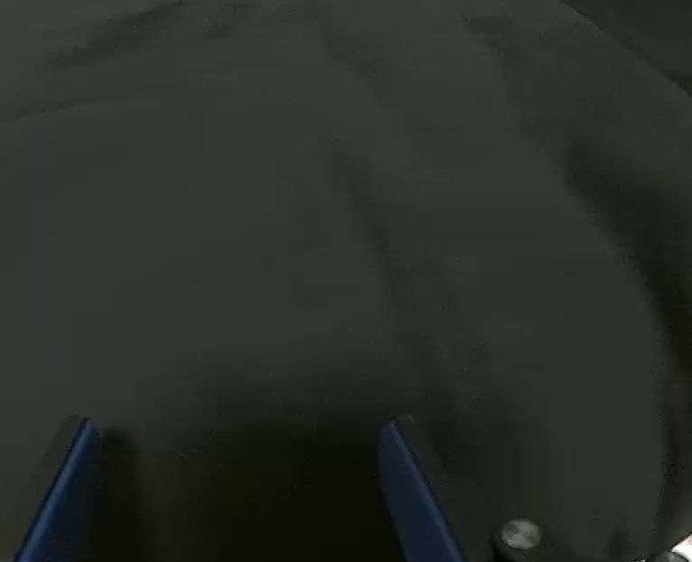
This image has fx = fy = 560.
Q1. Can you see whether the spot at (x=23, y=58) or the spot at (x=5, y=192) is farther from the camera?
A1. the spot at (x=23, y=58)

Q2. What's the depth of the spot at (x=51, y=226) in this frame?
A2. 7.0 in

Q3. What is the depth value of the spot at (x=25, y=160)?
A3. 7.4 in

Q4. distance camera the spot at (x=74, y=156)
A4. 7.6 in

Q5. Is the spot at (x=36, y=112) out past 3.6 in from the camera? Reply YES or NO.
A5. YES

Q6. Tell me the distance between the camera and the spot at (x=15, y=199).
A6. 7.1 in

Q7. distance between the spot at (x=51, y=226) and the spot at (x=25, y=160)?
A7. 1.4 in

